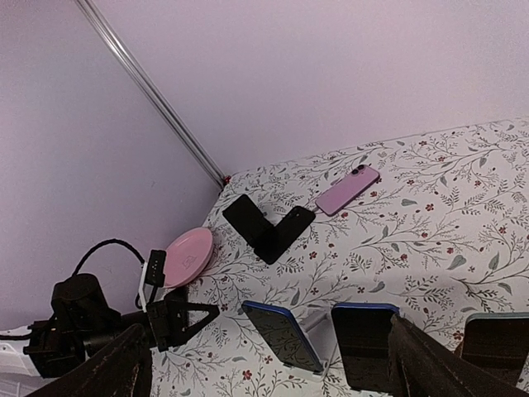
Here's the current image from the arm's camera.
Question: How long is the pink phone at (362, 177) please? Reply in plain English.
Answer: Along its longest axis, the pink phone at (362, 177) measures 144 millimetres.

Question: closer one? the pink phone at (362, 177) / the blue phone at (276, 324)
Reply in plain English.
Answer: Of the pink phone at (362, 177) and the blue phone at (276, 324), the shallower in depth is the blue phone.

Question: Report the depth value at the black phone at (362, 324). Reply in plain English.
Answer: From the viewpoint of this photo, the black phone at (362, 324) is 250 millimetres away.

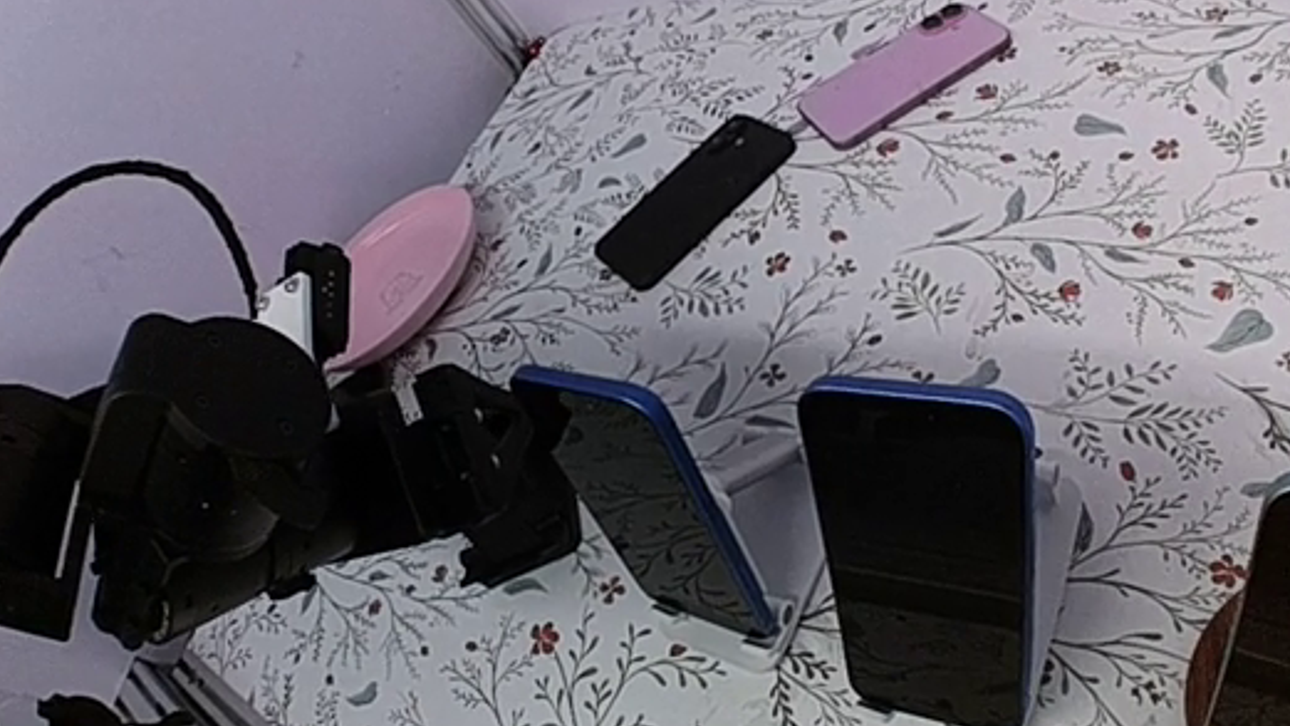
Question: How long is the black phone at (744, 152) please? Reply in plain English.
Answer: Along its longest axis, the black phone at (744, 152) measures 146 millimetres.

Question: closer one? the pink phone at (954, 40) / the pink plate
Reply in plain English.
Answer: Of the pink phone at (954, 40) and the pink plate, the shallower in depth is the pink phone.

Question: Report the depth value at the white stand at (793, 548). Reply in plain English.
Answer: From the viewpoint of this photo, the white stand at (793, 548) is 380 millimetres away.

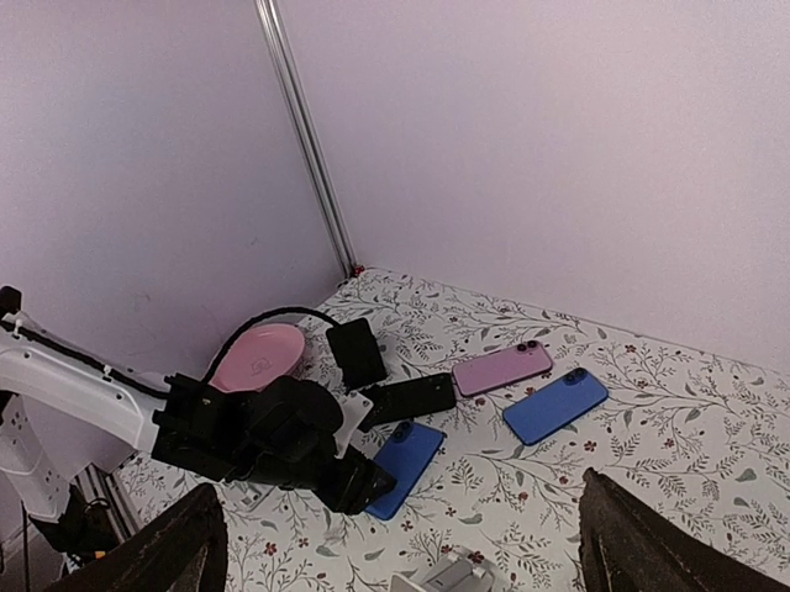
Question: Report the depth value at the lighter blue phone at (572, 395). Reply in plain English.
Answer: From the viewpoint of this photo, the lighter blue phone at (572, 395) is 539 millimetres away.

